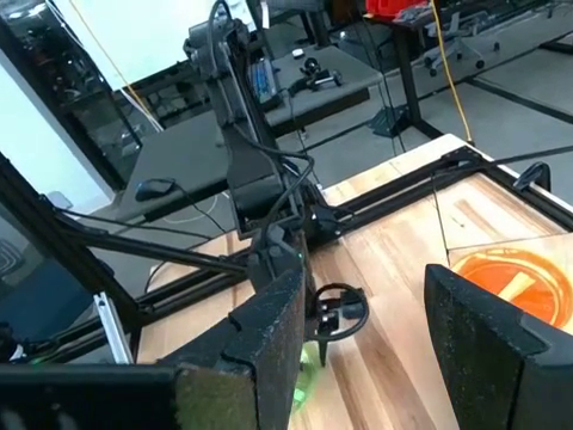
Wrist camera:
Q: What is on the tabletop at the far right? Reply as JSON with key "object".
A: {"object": "orange plate"}
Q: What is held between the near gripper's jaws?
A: Nothing; the jaws are open.
Q: If I drew a straight line from the orange plate located at (547, 294) to the spot at pixel (88, 154), how long would it be? Roughly is fine.
A: 13 feet
Q: need distance the spot at pixel (480, 141) to the spot at pixel (379, 392)
Roughly is fine.
A: Best guess: 8 feet.
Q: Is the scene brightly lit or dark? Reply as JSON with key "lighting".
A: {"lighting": "brightly lit"}
